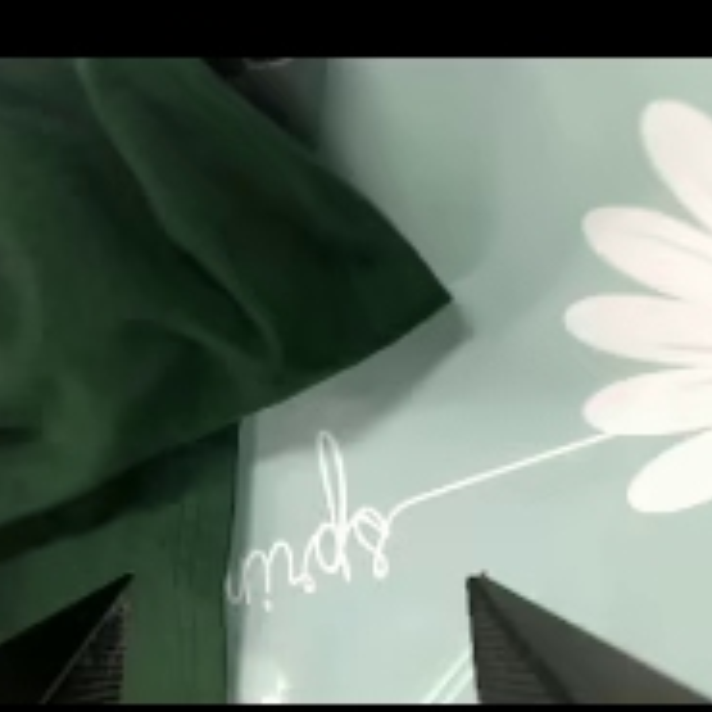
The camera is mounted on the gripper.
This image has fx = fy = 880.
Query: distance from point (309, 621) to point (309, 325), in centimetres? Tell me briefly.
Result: About 10.6 centimetres, straight-line.
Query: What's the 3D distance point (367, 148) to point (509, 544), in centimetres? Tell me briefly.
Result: ~10.9 centimetres
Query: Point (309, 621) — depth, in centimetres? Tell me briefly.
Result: Point (309, 621) sits about 28.1 centimetres away.
